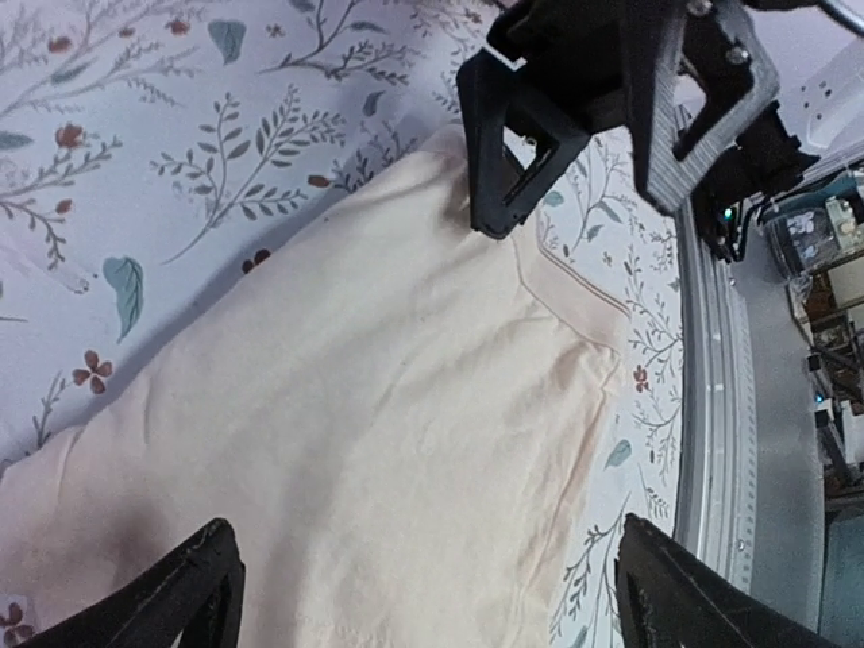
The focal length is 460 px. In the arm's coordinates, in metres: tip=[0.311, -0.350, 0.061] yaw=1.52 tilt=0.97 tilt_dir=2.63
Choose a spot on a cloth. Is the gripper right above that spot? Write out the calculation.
Cloth: at (392, 404)
Spot straight below the gripper: (335, 530)
Gap right in the image ≈ 0.019 m
Gap up in the image ≈ 0.046 m
Image right, in the arm's axes = (cos(yaw), sin(yaw)) = (cos(1.52), sin(1.52)) = (0.051, 0.999)
Image up, in the arm's axes = (-sin(yaw), cos(yaw)) = (-0.999, 0.051)
Move = gap right * image right + gap up * image up = 0.019 * (0.051, 0.999) + 0.046 * (-0.999, 0.051) = (-0.045, 0.021) m
New position = tip + move = (0.311, -0.350) + (-0.045, 0.021) = (0.266, -0.329) m
Distance to move = sqrt((-0.045)^2 + 0.021^2) = 0.050 m
Lined up (within 0.02 m)? 0.050 >= 0.02, so no
